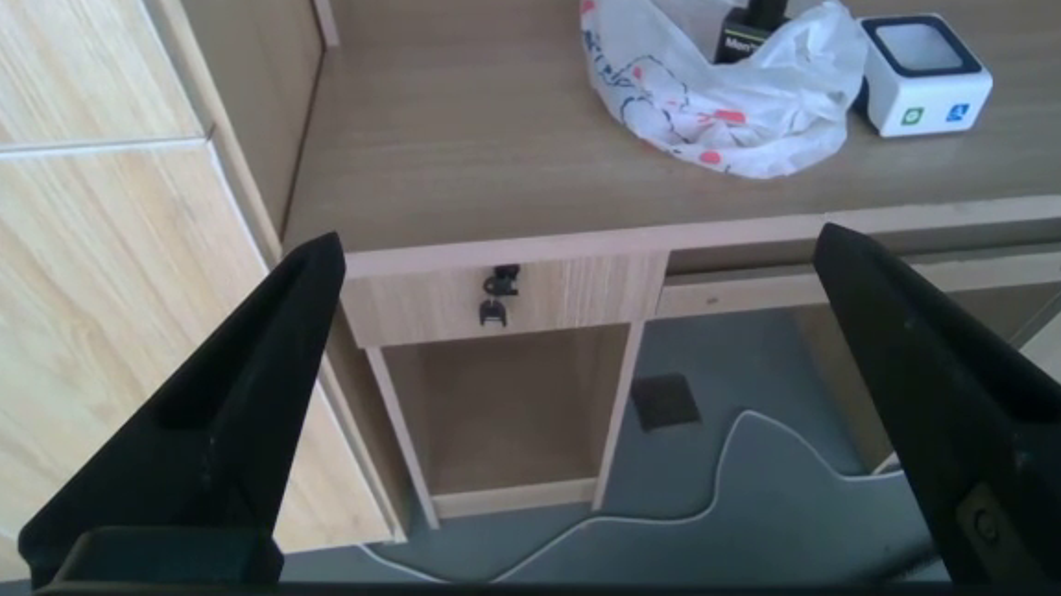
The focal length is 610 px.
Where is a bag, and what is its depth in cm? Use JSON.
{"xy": [748, 117], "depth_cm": 49.1}
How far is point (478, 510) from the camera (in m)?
1.019
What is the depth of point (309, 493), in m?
0.781
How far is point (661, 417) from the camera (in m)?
1.152
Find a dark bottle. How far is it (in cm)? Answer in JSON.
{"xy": [751, 23], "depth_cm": 50.2}
